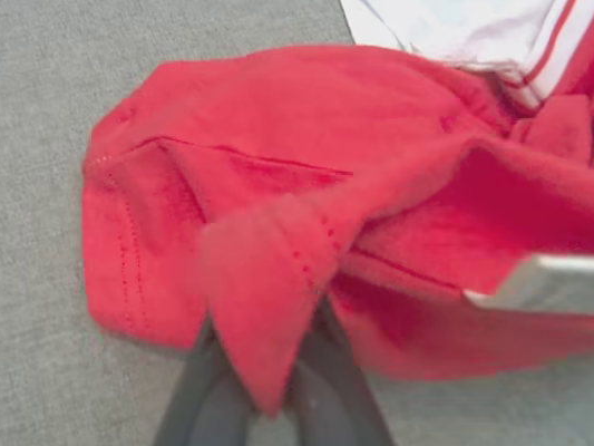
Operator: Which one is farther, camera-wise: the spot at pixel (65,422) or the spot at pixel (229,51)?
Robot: The spot at pixel (229,51).
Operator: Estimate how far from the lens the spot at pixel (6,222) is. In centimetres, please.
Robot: It's roughly 18.8 cm from the lens.
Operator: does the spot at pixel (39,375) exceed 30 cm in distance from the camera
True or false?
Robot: False.
